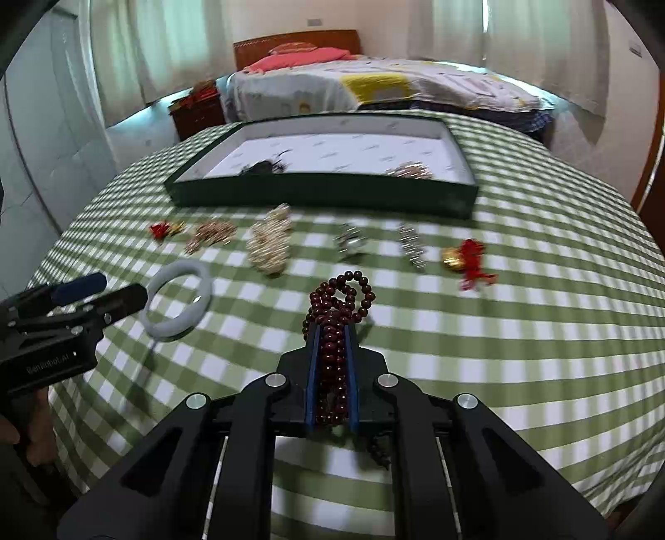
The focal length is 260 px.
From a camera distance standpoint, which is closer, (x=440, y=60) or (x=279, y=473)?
(x=279, y=473)

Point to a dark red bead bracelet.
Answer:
(339, 299)

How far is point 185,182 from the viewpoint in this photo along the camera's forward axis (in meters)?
0.233

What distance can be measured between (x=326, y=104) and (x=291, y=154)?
402mm

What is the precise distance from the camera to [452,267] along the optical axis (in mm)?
165

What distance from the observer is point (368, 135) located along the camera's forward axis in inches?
13.72

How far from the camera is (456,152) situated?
0.250 m

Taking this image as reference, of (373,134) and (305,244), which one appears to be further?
(373,134)

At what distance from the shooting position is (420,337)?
137 mm

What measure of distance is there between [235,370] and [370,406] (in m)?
0.097

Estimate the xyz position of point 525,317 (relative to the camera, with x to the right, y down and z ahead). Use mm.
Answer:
(129, 33, 133)

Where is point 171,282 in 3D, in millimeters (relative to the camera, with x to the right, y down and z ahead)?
(-135, 12, 184)

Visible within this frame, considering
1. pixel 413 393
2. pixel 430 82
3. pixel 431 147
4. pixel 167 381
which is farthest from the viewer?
pixel 430 82

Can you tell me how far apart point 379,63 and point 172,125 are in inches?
78.05

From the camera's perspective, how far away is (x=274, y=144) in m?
0.357

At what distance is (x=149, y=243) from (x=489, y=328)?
31.8cm

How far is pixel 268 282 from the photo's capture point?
0.574 feet

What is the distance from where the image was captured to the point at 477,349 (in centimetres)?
12.6
